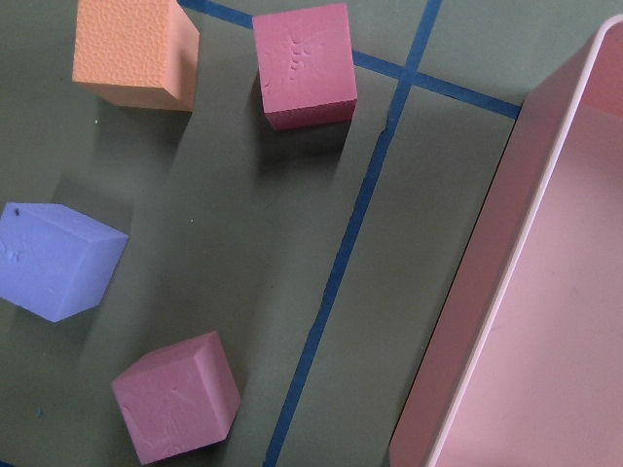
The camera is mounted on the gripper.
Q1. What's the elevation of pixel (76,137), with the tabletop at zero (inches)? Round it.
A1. It's 0 inches up.

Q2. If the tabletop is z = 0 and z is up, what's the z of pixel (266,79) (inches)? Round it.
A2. It's 2 inches up.

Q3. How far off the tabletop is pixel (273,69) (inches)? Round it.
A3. It's 2 inches up.

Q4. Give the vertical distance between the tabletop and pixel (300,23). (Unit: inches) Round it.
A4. Its height is 2 inches.

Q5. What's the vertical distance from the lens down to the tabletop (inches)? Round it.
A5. The camera is at 14 inches.

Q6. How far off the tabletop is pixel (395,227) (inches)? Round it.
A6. Its height is 0 inches.

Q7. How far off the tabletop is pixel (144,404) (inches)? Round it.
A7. Its height is 2 inches.

